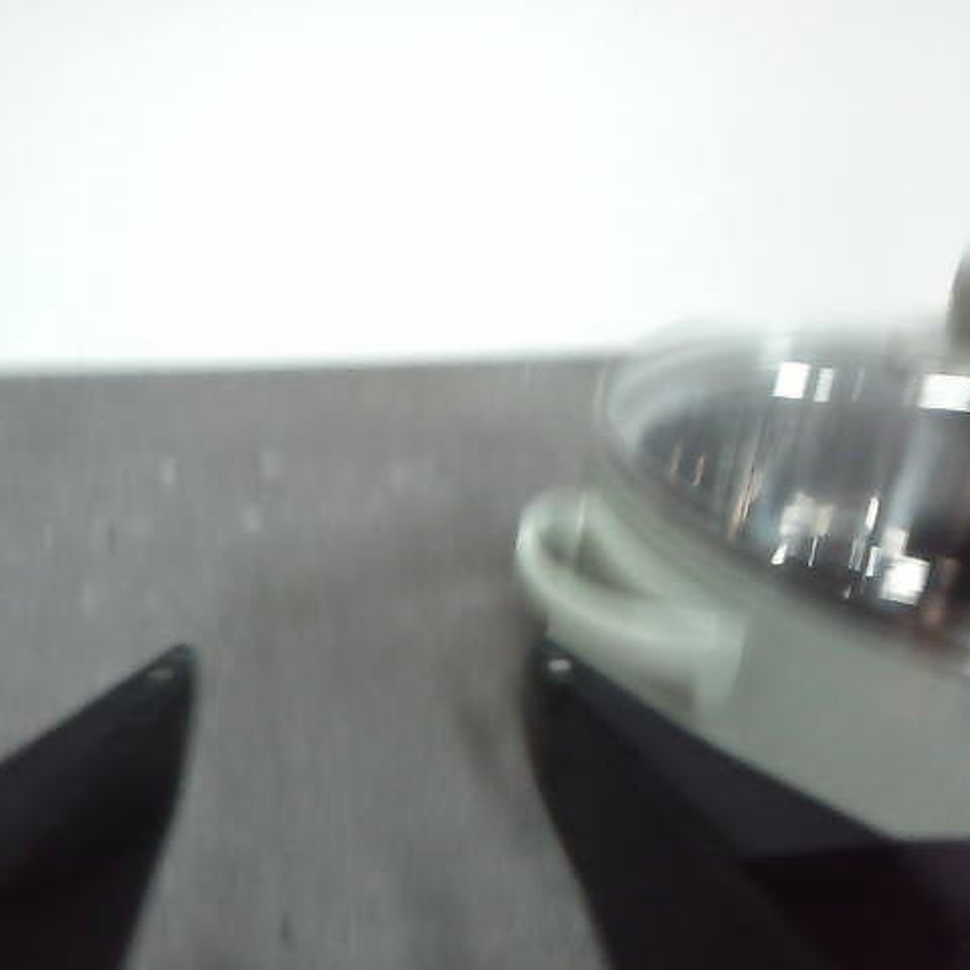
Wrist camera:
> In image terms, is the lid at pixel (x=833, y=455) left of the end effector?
No.
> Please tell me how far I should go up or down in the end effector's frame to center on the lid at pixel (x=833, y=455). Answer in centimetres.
It's 5.2 cm down in the gripper's frame.
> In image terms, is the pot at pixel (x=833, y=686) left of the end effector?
No.
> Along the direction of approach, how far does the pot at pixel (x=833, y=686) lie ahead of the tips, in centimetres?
Something like 7.0 cm.
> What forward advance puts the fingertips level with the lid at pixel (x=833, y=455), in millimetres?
252 mm in the pointing direction.
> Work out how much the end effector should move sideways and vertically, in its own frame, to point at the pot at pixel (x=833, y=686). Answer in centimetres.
Move 11.0 cm right and 4.7 cm down.
